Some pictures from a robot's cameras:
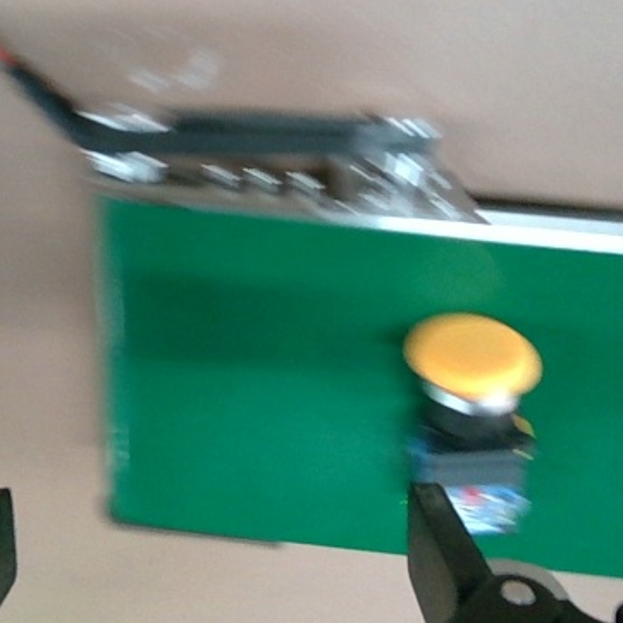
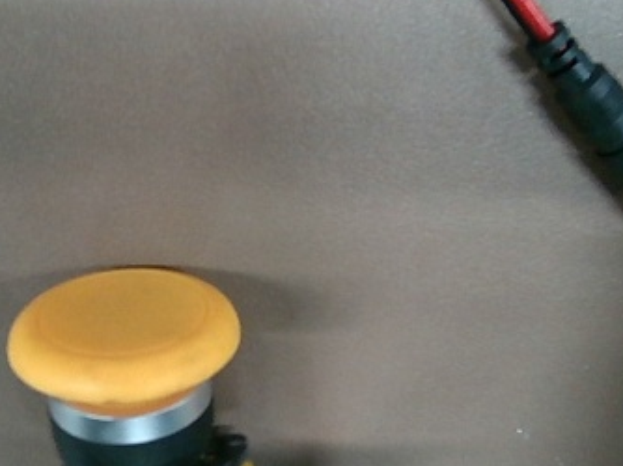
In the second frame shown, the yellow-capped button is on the left.
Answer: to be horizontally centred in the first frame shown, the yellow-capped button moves left.
